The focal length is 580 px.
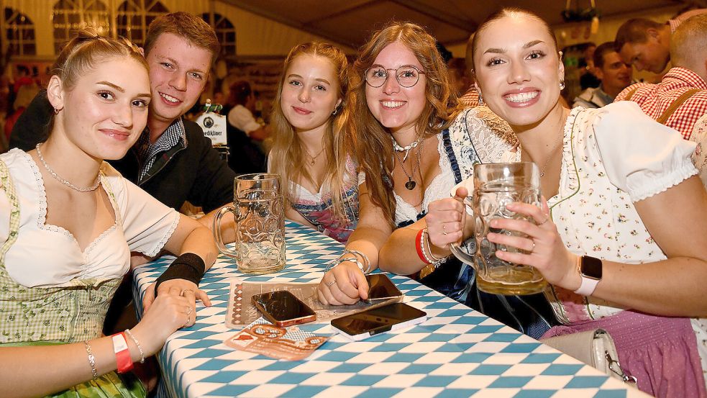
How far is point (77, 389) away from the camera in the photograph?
1.28 meters

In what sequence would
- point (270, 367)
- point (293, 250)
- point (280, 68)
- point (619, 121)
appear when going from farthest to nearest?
point (280, 68)
point (293, 250)
point (619, 121)
point (270, 367)

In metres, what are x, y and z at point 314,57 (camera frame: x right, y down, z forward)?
(-0.17, -0.62, 2.54)

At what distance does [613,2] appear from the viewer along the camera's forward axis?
8.05 meters

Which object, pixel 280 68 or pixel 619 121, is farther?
pixel 280 68

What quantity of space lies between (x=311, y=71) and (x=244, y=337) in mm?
1644

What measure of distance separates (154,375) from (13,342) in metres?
0.60

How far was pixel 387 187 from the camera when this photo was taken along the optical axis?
2.10 metres

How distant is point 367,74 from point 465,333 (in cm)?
123

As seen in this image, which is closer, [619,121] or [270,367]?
[270,367]

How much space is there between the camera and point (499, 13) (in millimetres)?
1564

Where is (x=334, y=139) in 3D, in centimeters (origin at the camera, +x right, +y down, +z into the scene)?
(-9, -27, 266)

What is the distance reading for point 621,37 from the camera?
450 cm

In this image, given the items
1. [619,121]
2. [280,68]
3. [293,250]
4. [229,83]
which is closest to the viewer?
[619,121]

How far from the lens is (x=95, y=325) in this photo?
4.94 feet

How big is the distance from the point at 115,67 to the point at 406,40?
3.35ft

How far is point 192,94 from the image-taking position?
2.45 meters

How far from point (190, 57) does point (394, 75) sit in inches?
35.5

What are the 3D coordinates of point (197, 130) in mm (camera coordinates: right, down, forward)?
(-699, -306, 2596)

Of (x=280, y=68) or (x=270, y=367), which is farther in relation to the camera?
(x=280, y=68)

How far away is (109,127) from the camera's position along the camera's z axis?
141cm

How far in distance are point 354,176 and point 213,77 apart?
8476 millimetres

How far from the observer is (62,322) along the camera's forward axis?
4.56ft
